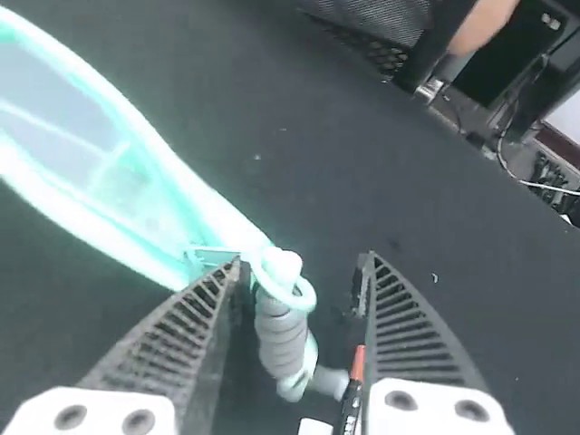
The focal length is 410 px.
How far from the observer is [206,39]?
0.431 meters

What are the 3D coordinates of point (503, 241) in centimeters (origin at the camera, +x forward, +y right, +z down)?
(39.3, 20.8, 2.9)

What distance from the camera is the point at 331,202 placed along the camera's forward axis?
1.212 ft

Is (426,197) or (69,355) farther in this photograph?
(426,197)

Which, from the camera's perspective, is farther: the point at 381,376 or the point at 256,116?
the point at 256,116

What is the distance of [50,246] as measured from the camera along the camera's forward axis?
0.963 feet

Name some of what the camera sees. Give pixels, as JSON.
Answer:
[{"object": "strap", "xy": [282, 327]}]

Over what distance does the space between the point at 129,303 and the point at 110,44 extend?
0.845 feet

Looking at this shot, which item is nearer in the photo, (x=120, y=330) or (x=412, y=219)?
(x=120, y=330)

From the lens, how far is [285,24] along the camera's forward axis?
47.2cm

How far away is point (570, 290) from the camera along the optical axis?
1.252ft

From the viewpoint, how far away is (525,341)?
345 millimetres

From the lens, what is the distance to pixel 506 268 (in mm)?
378

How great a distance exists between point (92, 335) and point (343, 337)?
0.577 feet

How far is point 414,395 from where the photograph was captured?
76mm

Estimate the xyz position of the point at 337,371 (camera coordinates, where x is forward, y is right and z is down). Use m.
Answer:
(0.297, 0.038, 0.115)

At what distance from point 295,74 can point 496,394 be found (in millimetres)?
345

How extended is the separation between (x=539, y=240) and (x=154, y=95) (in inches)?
15.46
